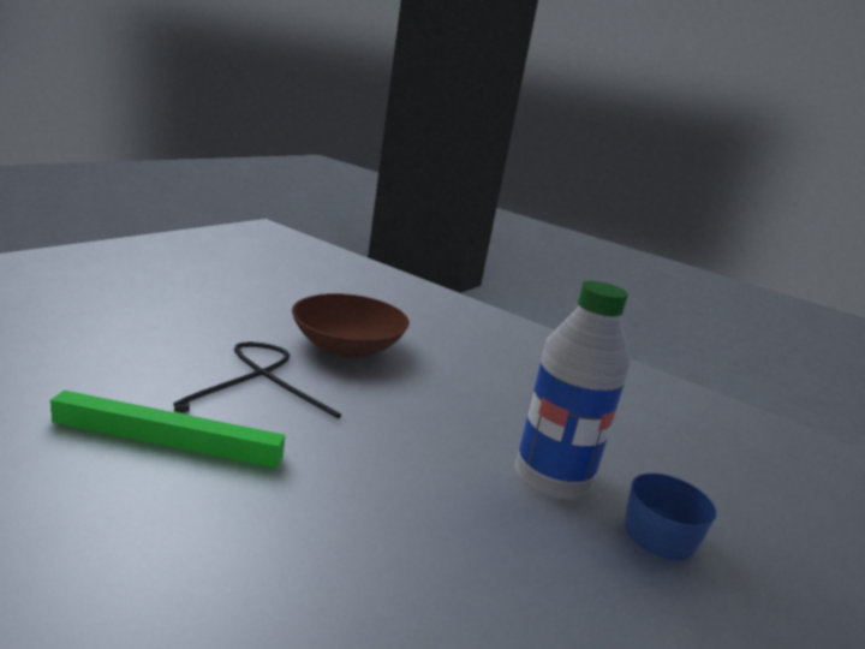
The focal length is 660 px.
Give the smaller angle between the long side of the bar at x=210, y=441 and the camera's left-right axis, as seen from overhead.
approximately 6°
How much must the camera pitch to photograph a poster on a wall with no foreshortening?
approximately 22°
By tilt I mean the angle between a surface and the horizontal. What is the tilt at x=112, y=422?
approximately 90°
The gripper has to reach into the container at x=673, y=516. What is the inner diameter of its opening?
approximately 5.2 cm
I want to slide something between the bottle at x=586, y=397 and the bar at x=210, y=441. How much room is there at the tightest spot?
approximately 16.5 cm
